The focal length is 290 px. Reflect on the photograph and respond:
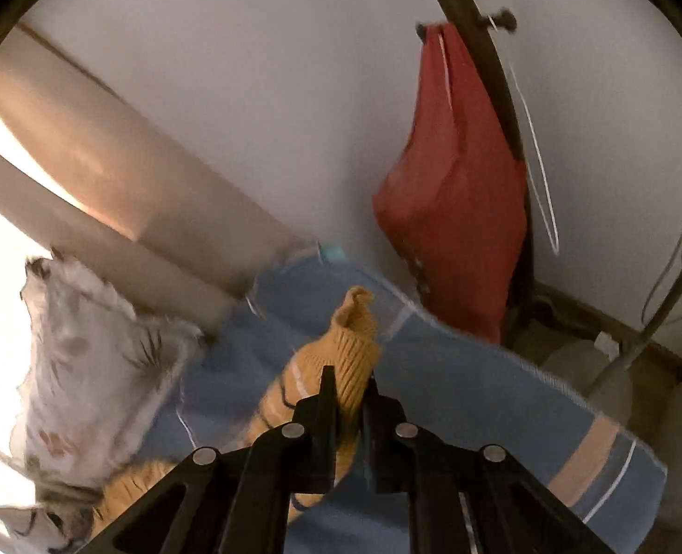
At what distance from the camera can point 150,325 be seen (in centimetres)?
33.4

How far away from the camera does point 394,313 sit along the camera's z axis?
27.6cm

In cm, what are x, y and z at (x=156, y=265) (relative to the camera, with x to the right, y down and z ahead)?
(-24.8, -1.9, 32.7)

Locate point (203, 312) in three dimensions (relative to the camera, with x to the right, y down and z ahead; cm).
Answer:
(-21.3, 5.2, 40.3)

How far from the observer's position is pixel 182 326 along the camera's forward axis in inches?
15.13

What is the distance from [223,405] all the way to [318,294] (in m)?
0.178

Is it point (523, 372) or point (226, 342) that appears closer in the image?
point (523, 372)

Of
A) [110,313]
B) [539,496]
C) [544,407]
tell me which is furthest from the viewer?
[110,313]

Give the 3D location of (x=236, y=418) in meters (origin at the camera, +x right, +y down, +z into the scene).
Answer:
(-0.119, 0.157, 0.278)

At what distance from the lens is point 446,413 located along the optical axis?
0.200 metres

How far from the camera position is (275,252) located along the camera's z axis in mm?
448

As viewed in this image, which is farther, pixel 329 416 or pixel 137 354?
pixel 137 354

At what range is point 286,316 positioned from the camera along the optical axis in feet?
1.076

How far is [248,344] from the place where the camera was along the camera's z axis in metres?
0.332

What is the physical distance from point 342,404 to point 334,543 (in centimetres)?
19.1

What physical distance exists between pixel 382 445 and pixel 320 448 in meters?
0.017

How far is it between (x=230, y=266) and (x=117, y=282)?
0.568 feet

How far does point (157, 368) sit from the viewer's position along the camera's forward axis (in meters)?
0.358

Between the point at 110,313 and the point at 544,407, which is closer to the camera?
the point at 544,407

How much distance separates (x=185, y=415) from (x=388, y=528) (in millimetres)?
302

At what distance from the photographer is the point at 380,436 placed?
0.071m

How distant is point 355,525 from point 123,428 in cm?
40.4

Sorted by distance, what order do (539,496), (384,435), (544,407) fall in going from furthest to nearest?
(544,407), (384,435), (539,496)
